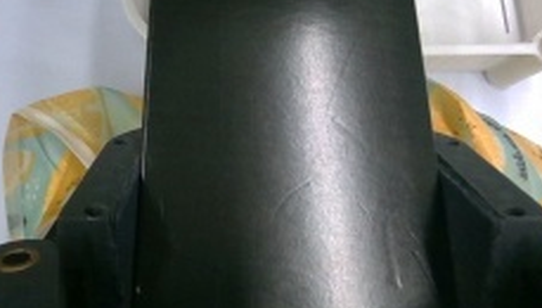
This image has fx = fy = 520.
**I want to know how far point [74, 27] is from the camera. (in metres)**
~0.231 m

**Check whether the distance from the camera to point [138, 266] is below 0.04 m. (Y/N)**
N

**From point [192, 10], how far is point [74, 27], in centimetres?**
~16.3 cm

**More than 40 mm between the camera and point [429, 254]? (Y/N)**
Y

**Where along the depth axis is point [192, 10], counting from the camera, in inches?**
~3.6 in

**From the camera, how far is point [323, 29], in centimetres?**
~9.2 cm

